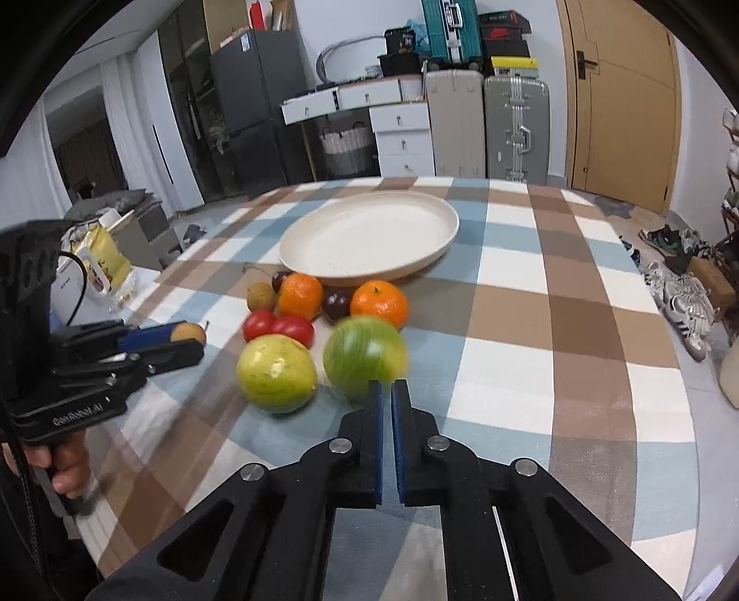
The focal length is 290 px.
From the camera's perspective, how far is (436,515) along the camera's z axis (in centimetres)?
14.2

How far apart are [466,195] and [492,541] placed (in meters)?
0.520

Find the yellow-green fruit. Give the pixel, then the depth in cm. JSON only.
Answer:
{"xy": [276, 372], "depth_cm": 17.8}

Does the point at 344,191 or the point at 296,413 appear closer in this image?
the point at 296,413

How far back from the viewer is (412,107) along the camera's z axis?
149.0 cm

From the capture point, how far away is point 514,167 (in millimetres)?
1508

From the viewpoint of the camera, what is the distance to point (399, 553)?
127 mm

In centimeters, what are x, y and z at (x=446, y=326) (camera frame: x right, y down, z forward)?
(5.8, 0.6, 25.4)

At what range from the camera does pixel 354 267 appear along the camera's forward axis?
1.109 feet

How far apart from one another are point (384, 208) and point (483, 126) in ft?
5.135

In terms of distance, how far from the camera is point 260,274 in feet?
1.234

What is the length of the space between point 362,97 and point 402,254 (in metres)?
1.891

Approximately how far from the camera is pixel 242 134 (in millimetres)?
1960

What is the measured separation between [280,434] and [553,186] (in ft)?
8.453

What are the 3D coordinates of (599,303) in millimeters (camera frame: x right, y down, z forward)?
(229, -17, 236)

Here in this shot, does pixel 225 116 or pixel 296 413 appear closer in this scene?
pixel 296 413

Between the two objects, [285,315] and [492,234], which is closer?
[285,315]

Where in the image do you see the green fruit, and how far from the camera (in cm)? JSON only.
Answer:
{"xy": [366, 357], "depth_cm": 16.5}

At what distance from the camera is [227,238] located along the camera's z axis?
1.677ft
